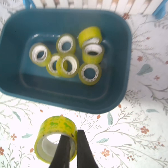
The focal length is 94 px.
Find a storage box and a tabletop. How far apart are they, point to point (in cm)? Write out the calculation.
Storage box: at (0, 73), depth ≈ 19.1 cm
Tabletop: at (143, 131), depth ≈ 19.0 cm
Difference across the image ≈ 31.0 cm
Depth difference = 19.1 - 19.0 = 0.1 cm
Distance = √(difference across the image² + depth difference²) = √(31.0² + 0.1²) = 31.0 cm
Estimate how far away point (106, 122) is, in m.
0.203
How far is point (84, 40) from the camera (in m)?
0.188
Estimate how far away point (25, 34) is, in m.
0.233
